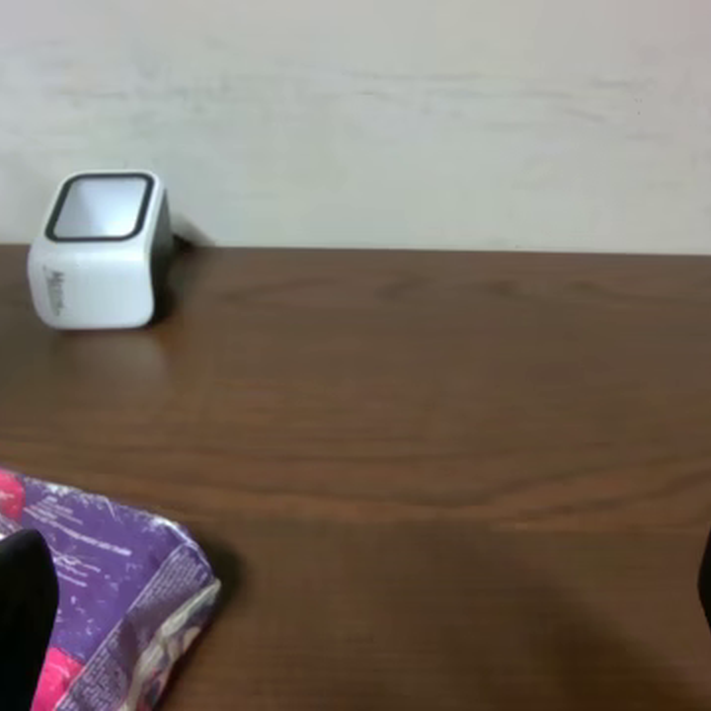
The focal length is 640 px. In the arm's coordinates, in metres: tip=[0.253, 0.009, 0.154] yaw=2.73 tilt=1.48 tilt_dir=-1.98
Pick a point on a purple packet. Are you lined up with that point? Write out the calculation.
Purple packet: pixel (139, 585)
Spot straight below the gripper: below the image
Offset right in the image ~ -0.080 m
Offset up in the image ~ 0.086 m
Image right, in the arm's axes = (cos(yaw), sin(yaw)) = (cos(2.73), sin(2.73)) = (-0.916, 0.400)
Image up, in the arm's axes = (-sin(yaw), cos(yaw)) = (-0.400, -0.916)
Move = offset right * image right + offset up * image up = -0.080 * (-0.916, 0.400) + 0.086 * (-0.400, -0.916) = (0.039, -0.111) m
Goal = tip + move = (0.253, 0.009) + (0.039, -0.111) = (0.292, -0.102) m
Length of the move = sqrt(0.039**2 + (-0.111)**2) = 0.118 m
Lined up (within 0.02 m)? 0.118 >= 0.02, so no
